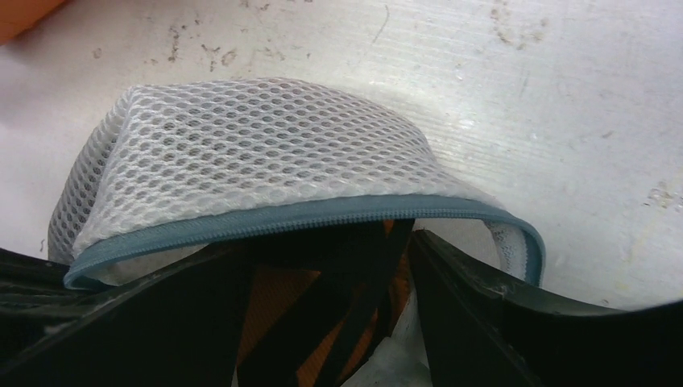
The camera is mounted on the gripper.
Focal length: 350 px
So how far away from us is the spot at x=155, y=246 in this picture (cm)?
approximately 8.3 cm
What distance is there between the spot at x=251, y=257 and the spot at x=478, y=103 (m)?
approximately 0.113 m
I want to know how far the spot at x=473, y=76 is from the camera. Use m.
approximately 0.149 m
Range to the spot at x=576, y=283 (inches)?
approximately 5.3 in
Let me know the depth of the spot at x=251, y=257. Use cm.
approximately 13.3 cm
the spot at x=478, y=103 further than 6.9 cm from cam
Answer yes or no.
yes
